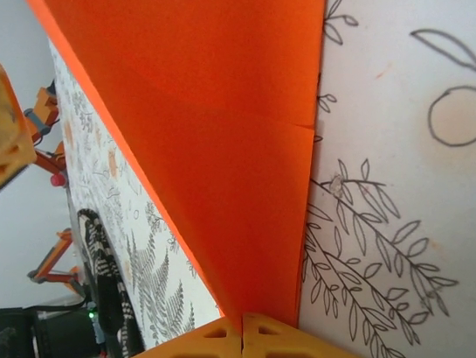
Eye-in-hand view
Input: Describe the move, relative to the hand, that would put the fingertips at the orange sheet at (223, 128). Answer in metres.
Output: Left: 0.004 meters / up: 0.056 meters / back: 0.003 meters
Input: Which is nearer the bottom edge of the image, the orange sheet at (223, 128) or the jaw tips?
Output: The jaw tips
